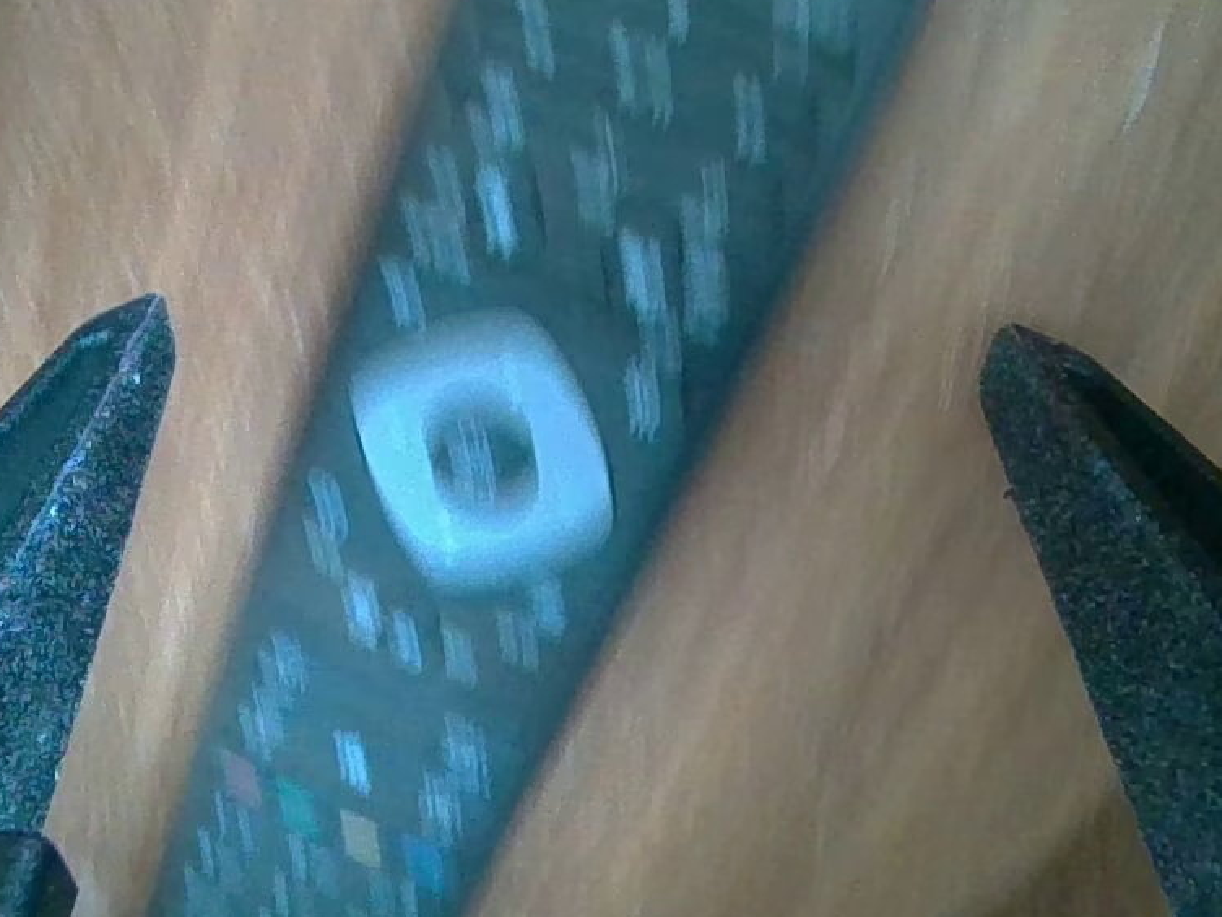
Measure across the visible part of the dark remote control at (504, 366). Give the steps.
True span ≈ 4.7 cm
Endpoints: (350, 303), (702, 448)
Span in pixels = √((702 - 350)² + (448 - 303)²) = 381 px
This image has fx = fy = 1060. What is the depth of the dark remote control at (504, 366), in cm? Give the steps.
Depth = focal length × true span / span in pixels = 1060 × 4.7 / 381 = 13.1 cm
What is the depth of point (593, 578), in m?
0.138
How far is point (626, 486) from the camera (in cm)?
13.3
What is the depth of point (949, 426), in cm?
13.9
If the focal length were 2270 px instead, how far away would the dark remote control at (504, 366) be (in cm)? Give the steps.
Depth = focal length × true span / span in pixels = 2270 × 4.7 / 381 = 28.0 cm
